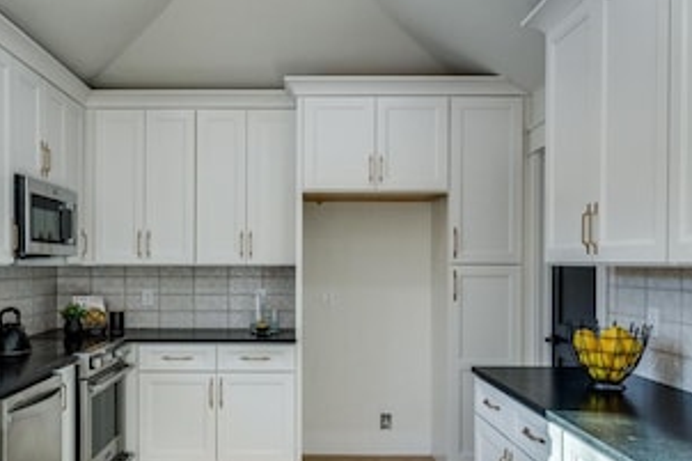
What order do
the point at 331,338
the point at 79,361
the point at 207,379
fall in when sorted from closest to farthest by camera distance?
the point at 79,361 < the point at 207,379 < the point at 331,338

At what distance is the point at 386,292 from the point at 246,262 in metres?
1.06

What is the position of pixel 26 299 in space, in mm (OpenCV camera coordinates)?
(-1966, 423, 3927)

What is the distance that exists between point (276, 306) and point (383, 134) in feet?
4.66

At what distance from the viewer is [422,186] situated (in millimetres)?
4277

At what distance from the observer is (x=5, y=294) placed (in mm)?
3629

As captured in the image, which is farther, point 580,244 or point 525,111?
point 525,111

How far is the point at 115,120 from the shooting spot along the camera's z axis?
4.40 meters

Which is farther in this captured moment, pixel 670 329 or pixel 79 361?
pixel 79 361

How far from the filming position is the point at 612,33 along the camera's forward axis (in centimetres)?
241

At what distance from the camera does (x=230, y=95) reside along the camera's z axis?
4438 millimetres

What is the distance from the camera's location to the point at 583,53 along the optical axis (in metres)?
2.66

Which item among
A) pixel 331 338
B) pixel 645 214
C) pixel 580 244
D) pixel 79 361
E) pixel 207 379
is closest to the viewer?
pixel 645 214

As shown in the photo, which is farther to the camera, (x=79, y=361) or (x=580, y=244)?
(x=79, y=361)

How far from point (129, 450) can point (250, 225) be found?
5.31 feet

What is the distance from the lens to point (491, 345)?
168 inches

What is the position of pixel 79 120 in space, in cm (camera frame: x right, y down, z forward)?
(-173, -70, 421)

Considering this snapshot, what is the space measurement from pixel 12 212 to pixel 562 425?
2.59 meters

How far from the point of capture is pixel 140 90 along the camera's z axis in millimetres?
4504

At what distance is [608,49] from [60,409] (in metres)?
2.72

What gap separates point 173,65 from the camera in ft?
14.8

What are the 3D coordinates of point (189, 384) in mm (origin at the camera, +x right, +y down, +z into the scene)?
(-993, 964, 4069)

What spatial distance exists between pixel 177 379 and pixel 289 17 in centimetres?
238
